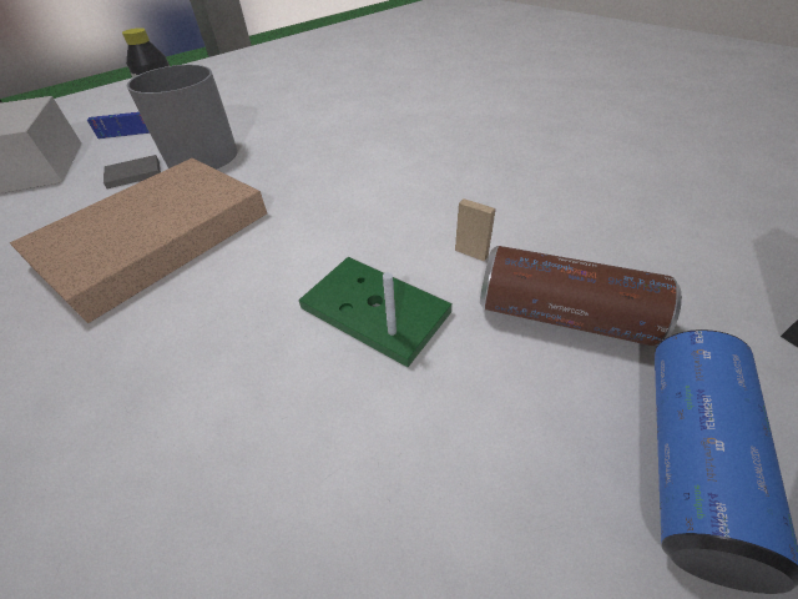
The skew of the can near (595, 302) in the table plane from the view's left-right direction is 19 degrees.
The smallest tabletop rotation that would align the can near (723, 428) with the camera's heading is 24 degrees.
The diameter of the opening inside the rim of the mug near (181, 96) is 4 inches.
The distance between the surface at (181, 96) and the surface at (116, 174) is 6 inches.
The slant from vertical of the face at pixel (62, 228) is 90 degrees.
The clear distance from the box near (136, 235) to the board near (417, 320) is 5 inches.
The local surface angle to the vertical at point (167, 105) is 0 degrees.
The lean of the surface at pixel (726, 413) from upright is 79 degrees.
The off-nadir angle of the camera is 43 degrees.
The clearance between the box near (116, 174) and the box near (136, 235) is 2 inches.
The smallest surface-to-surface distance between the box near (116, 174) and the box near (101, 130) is 4 inches.
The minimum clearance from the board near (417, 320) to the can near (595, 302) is 1 inch.
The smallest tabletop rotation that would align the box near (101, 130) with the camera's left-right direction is 11 degrees.
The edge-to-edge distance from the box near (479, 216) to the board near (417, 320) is 3 inches.
